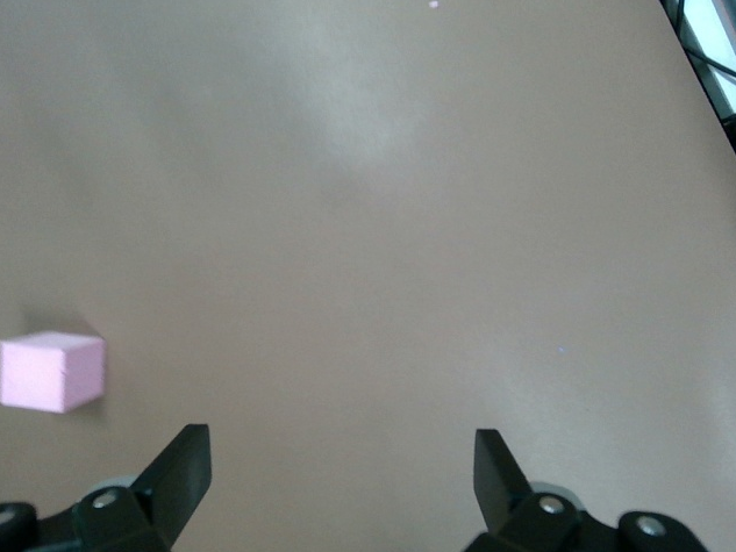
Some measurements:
- point <278, 77> depth from viewpoint: 0.453 m
- the spare pink block @ <51, 371> depth from viewpoint: 0.421 m
- camera range to point <620, 38>: 0.425 m
- point <423, 15> distance from lens: 0.439 m
- point <422, 163> camera range: 0.444 m
- lens-to-point <233, 30> distance: 0.454 m
